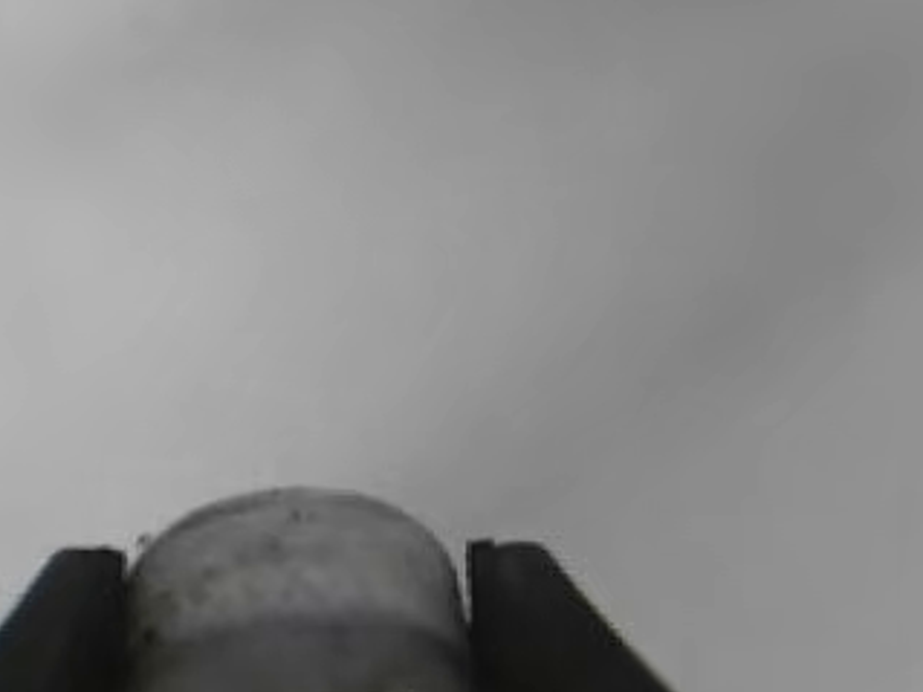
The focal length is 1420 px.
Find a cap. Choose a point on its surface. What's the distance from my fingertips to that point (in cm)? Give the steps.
Where the fingertips would meet: at (303, 658), depth ≈ 12.1 cm
Cap: at (296, 664), depth ≈ 10.8 cm
Ahead = object depth - fingertip depth = 10.8 - 12.1 = -1.3 cm
Right of the fingertips ≈ 0.0 cm
Down from the fingertips ≈ -0.2 cm
Distance = √(ahead² + right² + down²) = √((-1.3)² + 0.0² + (-0.2)²) = 1.3 cm
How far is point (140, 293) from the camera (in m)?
0.251
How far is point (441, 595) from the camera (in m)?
0.111
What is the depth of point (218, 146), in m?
0.243
